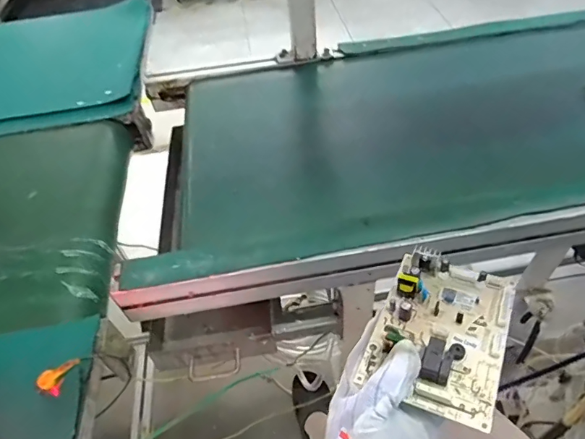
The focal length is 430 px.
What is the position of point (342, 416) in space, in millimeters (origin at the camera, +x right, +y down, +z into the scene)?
(34, 136, 289)

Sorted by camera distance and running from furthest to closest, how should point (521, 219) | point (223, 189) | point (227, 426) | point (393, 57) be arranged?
point (227, 426) → point (393, 57) → point (223, 189) → point (521, 219)

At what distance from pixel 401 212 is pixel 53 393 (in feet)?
1.313

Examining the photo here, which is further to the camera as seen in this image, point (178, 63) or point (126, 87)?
point (178, 63)

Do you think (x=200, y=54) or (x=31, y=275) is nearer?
(x=31, y=275)

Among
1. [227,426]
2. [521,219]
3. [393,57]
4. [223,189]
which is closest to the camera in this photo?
[521,219]

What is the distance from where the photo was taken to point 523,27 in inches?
30.98

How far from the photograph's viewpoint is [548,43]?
0.791 meters

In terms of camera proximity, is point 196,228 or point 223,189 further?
point 223,189

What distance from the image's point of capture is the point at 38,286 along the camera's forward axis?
0.506 m

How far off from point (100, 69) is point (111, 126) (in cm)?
16.0

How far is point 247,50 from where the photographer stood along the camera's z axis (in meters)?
2.293

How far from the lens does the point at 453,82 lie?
72.0cm

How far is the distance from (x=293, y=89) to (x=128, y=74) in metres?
0.303

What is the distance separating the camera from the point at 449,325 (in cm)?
34.8

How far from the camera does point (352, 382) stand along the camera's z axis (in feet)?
1.076

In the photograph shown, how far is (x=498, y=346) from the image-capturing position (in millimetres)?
327

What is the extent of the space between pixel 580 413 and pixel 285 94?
32.00 inches

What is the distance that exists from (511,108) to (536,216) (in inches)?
10.78

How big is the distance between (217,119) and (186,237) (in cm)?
26.3

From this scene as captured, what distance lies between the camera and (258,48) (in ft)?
7.393

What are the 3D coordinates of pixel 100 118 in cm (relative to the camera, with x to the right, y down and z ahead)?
(-32.3, -16.9, 74.2)

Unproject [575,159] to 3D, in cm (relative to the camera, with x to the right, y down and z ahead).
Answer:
(39.7, -8.4, 58.7)
